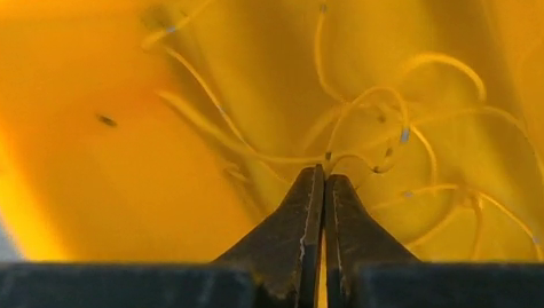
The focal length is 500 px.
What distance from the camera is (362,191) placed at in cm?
16.2

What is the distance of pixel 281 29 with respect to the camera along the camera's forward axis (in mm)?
154

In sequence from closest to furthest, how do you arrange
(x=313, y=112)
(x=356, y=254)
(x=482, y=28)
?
(x=356, y=254), (x=482, y=28), (x=313, y=112)

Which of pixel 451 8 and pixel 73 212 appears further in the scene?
pixel 451 8

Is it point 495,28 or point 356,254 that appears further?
point 495,28

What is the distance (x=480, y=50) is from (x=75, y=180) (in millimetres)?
114

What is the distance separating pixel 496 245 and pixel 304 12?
0.320ft

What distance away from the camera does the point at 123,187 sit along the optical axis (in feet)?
0.43

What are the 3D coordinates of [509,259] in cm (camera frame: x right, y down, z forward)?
(7.8, 3.5, 15.6)

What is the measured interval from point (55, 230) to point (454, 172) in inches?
4.38

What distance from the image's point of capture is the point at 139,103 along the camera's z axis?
0.15m

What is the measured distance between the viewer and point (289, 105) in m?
0.16

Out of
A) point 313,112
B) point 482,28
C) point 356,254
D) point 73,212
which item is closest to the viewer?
point 356,254

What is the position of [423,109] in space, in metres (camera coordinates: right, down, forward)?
(0.047, -0.014, 0.149)

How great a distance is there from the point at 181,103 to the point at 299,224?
0.256 feet

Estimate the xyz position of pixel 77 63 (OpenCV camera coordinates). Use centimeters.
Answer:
(-4.8, -2.3, 13.0)

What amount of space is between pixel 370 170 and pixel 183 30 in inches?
2.95

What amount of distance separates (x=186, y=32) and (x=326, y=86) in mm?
48

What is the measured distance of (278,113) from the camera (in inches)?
6.38

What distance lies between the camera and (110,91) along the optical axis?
0.456 feet

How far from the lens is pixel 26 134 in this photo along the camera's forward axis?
11.2 centimetres

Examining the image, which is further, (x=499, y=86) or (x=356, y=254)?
(x=499, y=86)

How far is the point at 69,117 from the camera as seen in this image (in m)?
0.12
